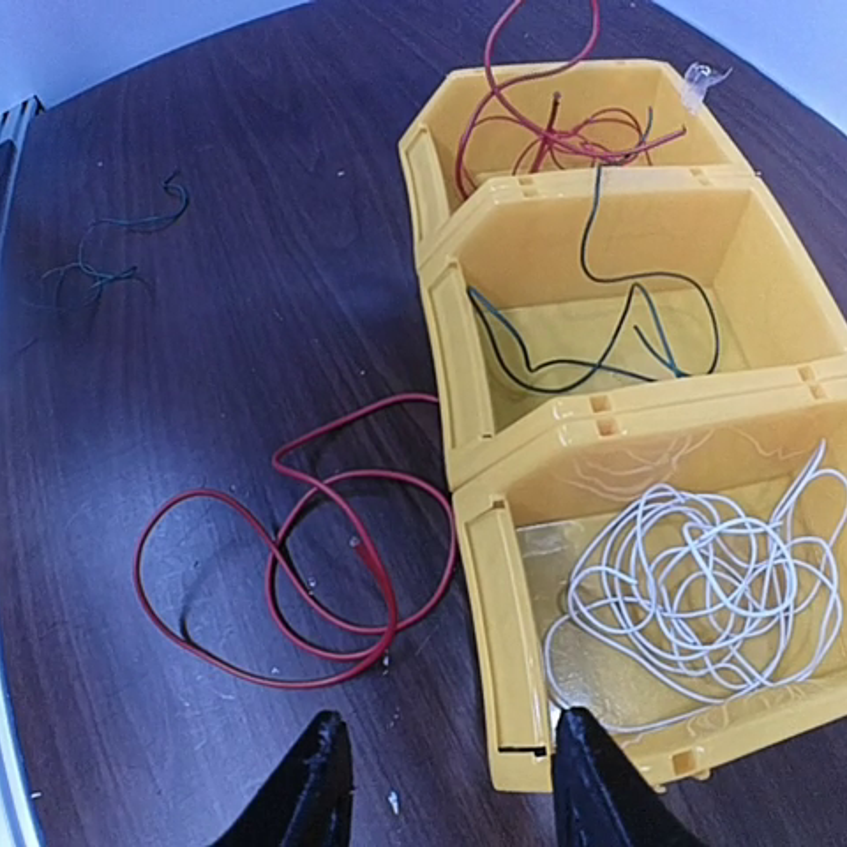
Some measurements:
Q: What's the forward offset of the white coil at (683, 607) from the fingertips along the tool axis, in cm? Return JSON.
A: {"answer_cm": 12}
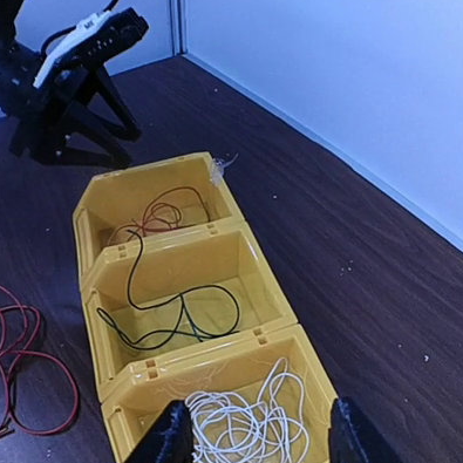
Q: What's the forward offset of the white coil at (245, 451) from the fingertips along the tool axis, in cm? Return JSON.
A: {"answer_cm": 12}
